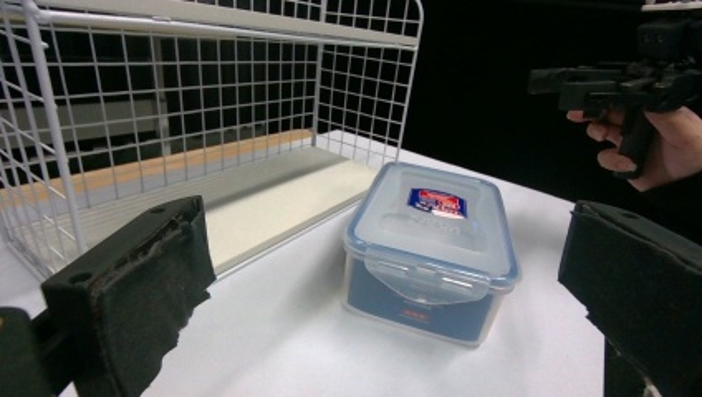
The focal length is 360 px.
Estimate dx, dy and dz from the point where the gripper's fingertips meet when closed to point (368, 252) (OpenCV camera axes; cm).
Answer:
(0.2, 2.9, 13.0)

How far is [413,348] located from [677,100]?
30.4 cm

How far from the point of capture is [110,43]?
362 mm

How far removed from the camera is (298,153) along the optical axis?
0.558 metres

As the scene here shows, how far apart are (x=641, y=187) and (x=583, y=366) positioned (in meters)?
0.224

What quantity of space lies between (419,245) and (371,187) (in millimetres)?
97

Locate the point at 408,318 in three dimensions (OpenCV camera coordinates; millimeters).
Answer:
(42, 88, 265)

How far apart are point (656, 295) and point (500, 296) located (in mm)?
181

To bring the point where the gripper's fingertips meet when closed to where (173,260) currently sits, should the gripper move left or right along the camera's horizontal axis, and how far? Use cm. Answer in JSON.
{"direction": "left", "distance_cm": 4.4}

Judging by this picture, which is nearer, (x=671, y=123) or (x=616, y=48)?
(x=671, y=123)

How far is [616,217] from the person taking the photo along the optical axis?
8.1cm

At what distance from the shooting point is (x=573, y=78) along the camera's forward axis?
369 mm

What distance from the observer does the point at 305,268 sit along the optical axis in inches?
12.73

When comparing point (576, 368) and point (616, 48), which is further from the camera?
point (616, 48)

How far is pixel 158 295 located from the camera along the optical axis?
65 mm

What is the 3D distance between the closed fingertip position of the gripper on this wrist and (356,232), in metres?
0.146

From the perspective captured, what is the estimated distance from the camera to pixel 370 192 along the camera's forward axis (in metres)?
0.324

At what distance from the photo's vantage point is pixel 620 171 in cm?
36.4

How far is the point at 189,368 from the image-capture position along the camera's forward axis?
21.9 cm

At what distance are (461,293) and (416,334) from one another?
53 millimetres

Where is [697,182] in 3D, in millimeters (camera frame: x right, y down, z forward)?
(326, -15, 336)

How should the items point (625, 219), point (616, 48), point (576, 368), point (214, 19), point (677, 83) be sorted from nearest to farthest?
point (625, 219)
point (214, 19)
point (576, 368)
point (677, 83)
point (616, 48)

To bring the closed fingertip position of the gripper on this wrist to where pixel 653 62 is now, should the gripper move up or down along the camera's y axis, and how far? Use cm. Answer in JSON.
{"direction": "up", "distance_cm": 13.9}

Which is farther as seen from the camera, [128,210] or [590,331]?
[128,210]

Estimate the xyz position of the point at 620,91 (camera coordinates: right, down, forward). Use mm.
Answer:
(228, -91, 302)

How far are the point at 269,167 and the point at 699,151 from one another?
45.7 centimetres

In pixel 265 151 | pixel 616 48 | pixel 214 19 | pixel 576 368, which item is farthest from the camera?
pixel 616 48
